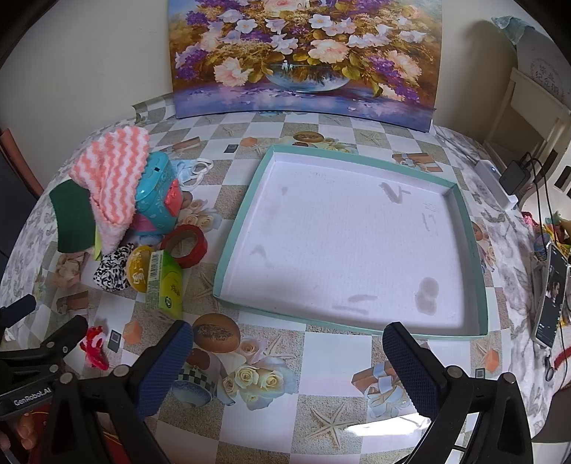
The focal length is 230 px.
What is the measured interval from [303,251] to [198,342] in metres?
0.146

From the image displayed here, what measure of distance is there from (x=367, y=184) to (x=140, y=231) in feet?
1.031

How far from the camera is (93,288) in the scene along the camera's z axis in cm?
22.6

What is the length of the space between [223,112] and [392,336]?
1.708ft

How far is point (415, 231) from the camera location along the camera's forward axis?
25.8 cm

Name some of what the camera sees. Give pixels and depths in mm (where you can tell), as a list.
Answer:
- phone (551,298)
- flower painting (304,57)
- green carton (166,287): 188 mm
- leopard-print scrunchie (113,271): 204 mm
- pink-and-white zigzag cloth (114,172): 198 mm
- teal shallow box (241,232): 255 mm

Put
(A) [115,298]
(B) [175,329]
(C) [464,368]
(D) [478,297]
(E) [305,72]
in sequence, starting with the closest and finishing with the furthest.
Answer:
(B) [175,329], (C) [464,368], (D) [478,297], (A) [115,298], (E) [305,72]

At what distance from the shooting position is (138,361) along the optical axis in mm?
61

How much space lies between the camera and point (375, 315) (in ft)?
0.666

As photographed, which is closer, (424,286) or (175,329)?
(175,329)

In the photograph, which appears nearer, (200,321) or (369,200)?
(200,321)

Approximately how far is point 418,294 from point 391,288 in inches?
1.33

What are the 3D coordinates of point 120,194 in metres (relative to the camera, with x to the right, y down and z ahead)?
(-0.175, -0.044, 0.195)

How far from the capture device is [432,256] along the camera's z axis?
23.7 centimetres

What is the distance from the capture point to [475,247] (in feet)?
0.700

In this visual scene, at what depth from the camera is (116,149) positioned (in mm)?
196

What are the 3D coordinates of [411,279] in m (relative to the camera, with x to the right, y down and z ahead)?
(0.139, 0.050, 0.222)

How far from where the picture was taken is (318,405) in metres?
0.158
